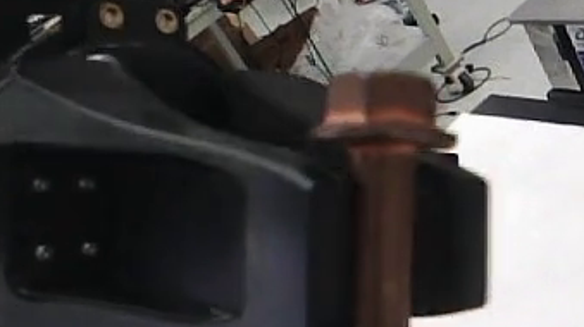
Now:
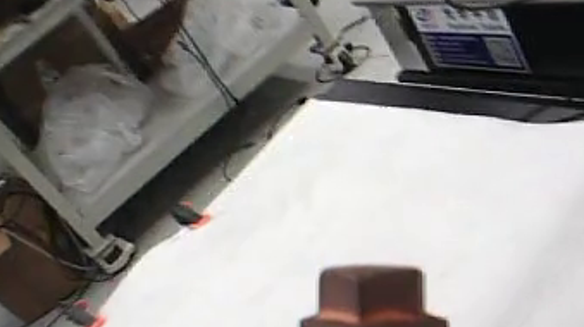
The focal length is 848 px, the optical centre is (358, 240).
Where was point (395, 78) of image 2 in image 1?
[546, 96]
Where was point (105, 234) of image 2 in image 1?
hidden
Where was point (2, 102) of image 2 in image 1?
hidden
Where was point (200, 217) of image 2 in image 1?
hidden
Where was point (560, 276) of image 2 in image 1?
out of view
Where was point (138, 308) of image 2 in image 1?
hidden
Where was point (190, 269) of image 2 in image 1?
hidden
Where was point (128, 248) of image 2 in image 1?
hidden
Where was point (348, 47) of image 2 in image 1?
[469, 68]
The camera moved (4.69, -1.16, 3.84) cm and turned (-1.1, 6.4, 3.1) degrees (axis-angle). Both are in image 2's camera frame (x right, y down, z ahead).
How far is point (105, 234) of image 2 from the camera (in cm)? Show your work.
Same point in image 1: hidden, so can't triangulate
Estimated depth ≈ 255.8 cm
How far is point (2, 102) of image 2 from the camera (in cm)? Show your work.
Same point in image 1: hidden, so can't triangulate
Estimated depth ≈ 246.5 cm
